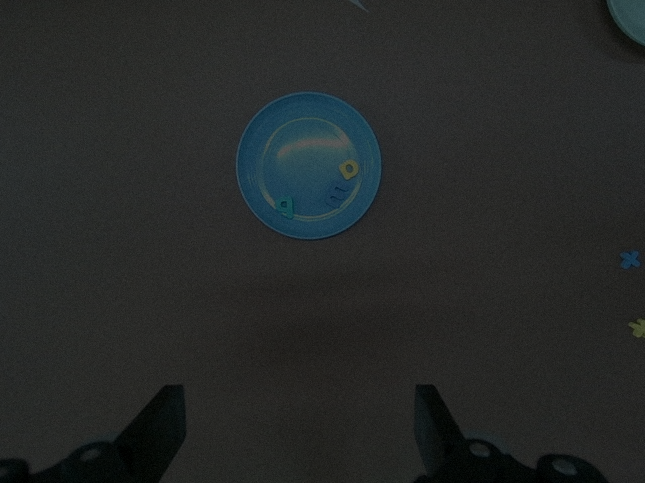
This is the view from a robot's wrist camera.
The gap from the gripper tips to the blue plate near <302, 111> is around 442 mm.
